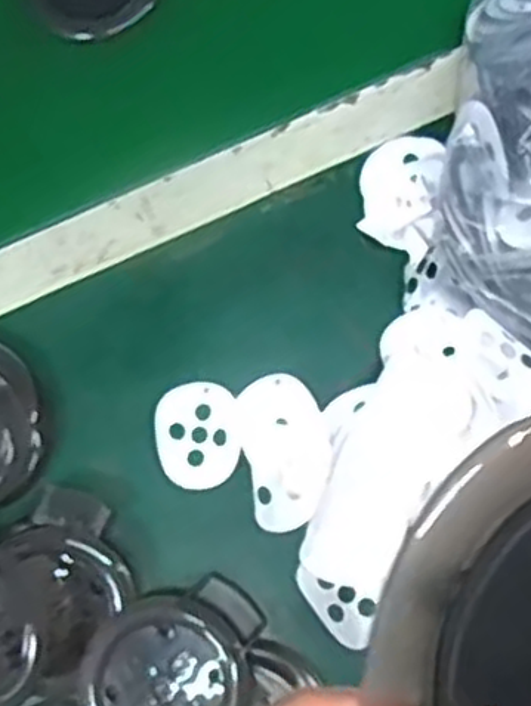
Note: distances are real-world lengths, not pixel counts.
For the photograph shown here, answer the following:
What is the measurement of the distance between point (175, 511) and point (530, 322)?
0.229m

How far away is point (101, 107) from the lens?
35.48 inches

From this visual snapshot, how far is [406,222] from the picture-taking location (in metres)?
0.582

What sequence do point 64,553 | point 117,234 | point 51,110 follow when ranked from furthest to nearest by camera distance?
1. point 51,110
2. point 117,234
3. point 64,553

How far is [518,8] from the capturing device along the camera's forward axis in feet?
1.817

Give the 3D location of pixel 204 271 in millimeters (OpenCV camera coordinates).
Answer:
(-37, -51, 585)

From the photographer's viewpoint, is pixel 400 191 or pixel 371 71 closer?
pixel 400 191

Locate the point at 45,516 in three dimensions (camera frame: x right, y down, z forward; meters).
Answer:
(-0.124, 0.092, 0.538)

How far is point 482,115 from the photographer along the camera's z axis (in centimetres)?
52.6

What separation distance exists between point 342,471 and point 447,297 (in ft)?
0.407

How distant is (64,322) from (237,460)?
0.137m

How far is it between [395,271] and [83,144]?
441 millimetres

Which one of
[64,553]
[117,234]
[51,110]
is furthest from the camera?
[51,110]

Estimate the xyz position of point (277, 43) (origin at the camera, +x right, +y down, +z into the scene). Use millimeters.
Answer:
(12, -295, 895)

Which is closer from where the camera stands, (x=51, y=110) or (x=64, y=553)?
(x=64, y=553)

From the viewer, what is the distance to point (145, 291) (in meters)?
0.587

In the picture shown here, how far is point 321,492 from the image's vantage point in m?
0.533

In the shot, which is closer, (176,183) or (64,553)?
(64,553)

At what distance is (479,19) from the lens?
587 mm

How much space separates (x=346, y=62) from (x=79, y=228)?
418 mm

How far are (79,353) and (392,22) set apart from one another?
1.613 ft

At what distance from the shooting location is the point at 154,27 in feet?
2.877

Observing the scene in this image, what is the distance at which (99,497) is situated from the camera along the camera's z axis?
0.546m
